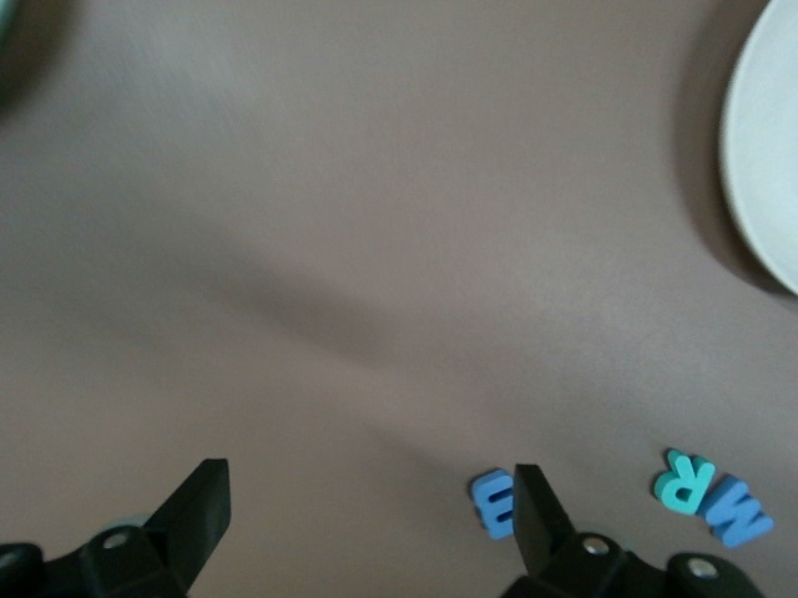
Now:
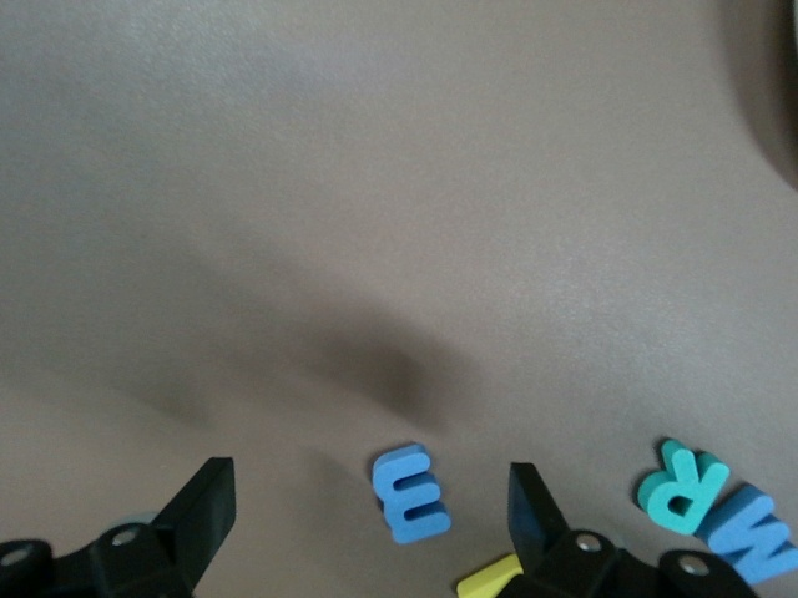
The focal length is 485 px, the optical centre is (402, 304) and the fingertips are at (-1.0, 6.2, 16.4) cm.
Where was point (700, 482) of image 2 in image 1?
[696, 477]
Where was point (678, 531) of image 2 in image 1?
[685, 512]
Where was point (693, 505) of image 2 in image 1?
[693, 493]
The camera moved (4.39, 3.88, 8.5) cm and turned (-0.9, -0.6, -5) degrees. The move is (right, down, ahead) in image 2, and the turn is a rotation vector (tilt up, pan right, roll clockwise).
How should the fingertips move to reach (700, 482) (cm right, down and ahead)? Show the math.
Match in image 1: (696, 477)
Lens distortion: small, but the parallax is too slight for a reliable depth
Depth by eye ~ 19.1 cm
Right of the camera = (x - centre x) * depth / focal length = (700 - 402) * 19.1 / 485 = 11.7 cm
Down from the camera = (y - centre y) * depth / focal length = (482 - 304) * 19.1 / 485 = 7.0 cm
From the fingertips = (right, down, depth) - fingertips = (11.7, 7.0, 19.1) - (-1.0, 6.2, 16.4) = (12.7, 0.8, 2.7) cm
Between the fingers? no
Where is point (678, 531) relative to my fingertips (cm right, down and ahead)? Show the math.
Match in image 1: (685, 512)
Lens distortion: small
With the camera's turn undone = (685, 512) rotated by (0.9, 0.6, 5) degrees = (671, 528)
Parallax in x = 671 - 678 = -7 px, too small to triangulate
Depth by eye ~ 19.5 cm
Right of the camera ~ 11.2 cm
Down from the camera ~ 9.3 cm
From the fingertips = (right, down, depth) - fingertips = (11.2, 9.3, 19.5) - (-1.0, 6.2, 16.4) = (12.2, 3.1, 3.1) cm
Between the fingers? no
